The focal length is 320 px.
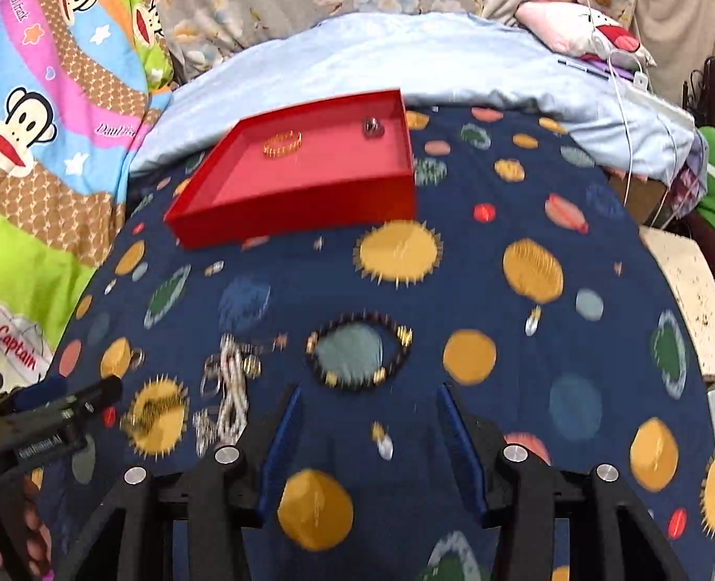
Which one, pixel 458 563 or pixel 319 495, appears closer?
pixel 458 563

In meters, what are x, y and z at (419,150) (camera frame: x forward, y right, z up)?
(0.353, 0.071, 0.165)

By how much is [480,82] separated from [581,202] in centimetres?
29.1

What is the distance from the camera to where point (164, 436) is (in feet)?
0.645

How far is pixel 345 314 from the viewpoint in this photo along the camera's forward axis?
0.761 ft

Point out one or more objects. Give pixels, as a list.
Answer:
- dark beaded bracelet [358, 351]

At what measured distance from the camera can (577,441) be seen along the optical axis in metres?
0.146

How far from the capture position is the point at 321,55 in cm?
68.1

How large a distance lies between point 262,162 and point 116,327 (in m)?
0.278

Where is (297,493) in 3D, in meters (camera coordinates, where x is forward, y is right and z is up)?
(0.162, -0.037, -0.118)

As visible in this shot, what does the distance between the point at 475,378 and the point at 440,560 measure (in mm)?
112

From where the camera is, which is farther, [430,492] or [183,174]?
[183,174]

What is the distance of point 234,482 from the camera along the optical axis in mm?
65

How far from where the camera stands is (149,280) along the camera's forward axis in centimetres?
30.8

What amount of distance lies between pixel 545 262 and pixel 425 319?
11.1cm

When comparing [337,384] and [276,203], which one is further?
[276,203]

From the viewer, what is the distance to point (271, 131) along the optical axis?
0.438 meters

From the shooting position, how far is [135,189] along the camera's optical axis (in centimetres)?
51.8
